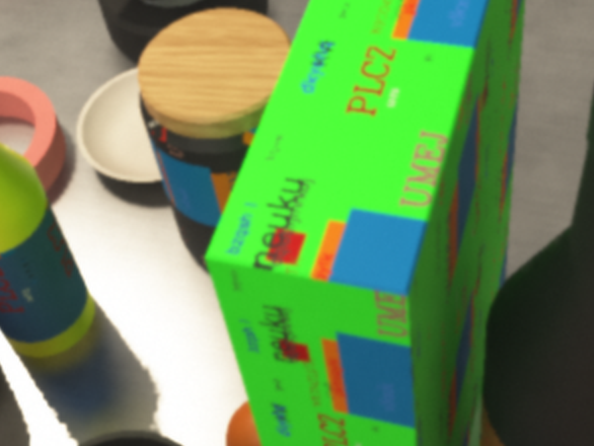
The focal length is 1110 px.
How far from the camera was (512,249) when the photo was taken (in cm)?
60.8

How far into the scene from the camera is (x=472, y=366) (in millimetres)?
487

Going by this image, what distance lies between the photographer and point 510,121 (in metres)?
0.466

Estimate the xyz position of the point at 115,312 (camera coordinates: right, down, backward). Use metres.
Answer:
(-0.100, 0.049, -0.611)

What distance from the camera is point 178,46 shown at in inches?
21.44

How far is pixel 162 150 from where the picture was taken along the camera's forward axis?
1.785 feet

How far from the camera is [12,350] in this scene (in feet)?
1.980

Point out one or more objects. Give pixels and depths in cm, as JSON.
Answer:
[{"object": "box", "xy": [385, 206], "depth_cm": 28.5}]

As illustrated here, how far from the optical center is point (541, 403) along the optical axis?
341mm

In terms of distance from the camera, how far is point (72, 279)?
1.890 ft
